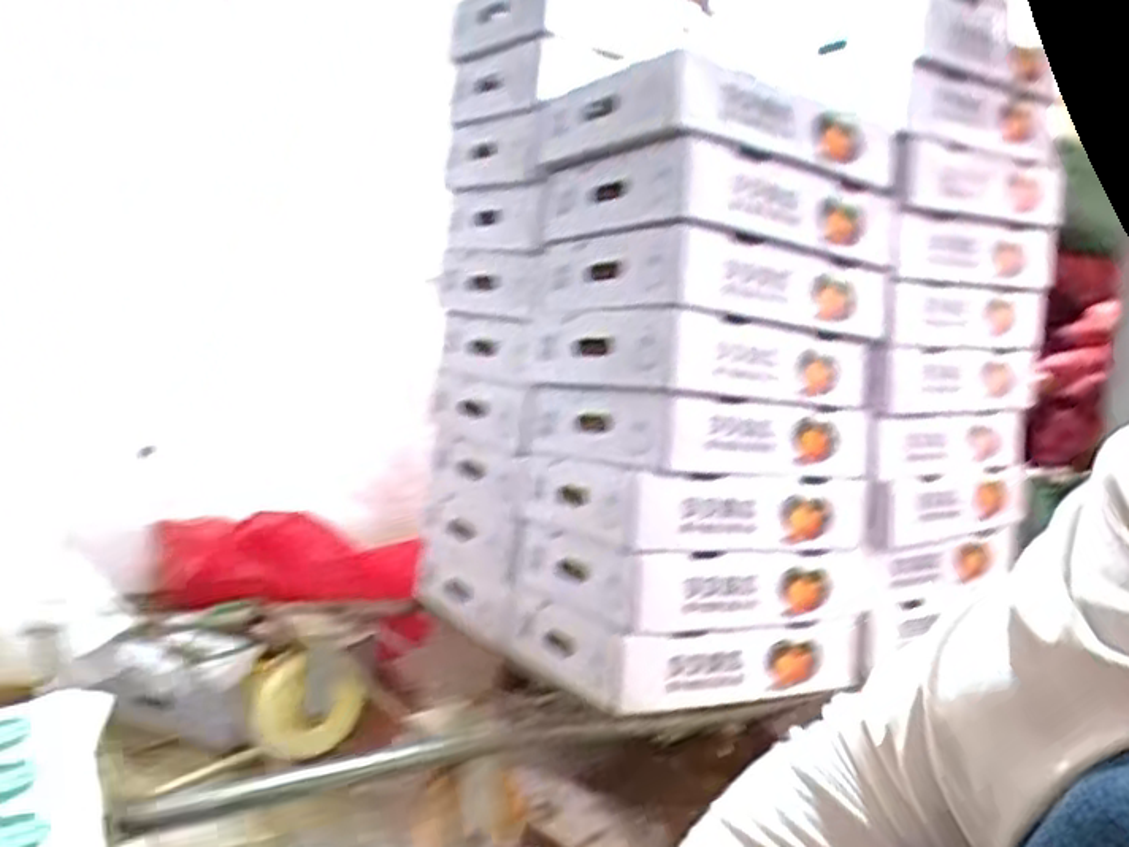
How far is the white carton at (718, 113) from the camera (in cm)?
113.4
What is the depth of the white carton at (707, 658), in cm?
116.7
